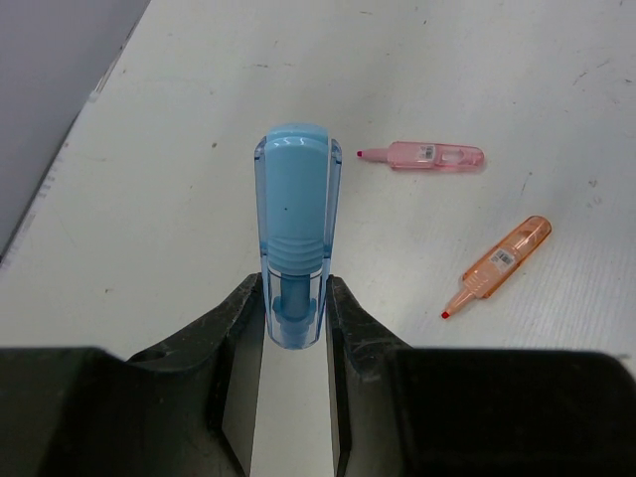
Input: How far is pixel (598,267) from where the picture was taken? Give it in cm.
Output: 30.8 cm.
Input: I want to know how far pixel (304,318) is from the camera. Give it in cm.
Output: 14.3 cm.
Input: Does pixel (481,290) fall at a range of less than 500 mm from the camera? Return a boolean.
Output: True
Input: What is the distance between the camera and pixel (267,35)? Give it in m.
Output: 0.473 m.
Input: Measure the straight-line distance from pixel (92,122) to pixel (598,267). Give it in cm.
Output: 59.7 cm.
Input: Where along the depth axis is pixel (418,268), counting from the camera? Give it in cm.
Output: 34.9 cm.
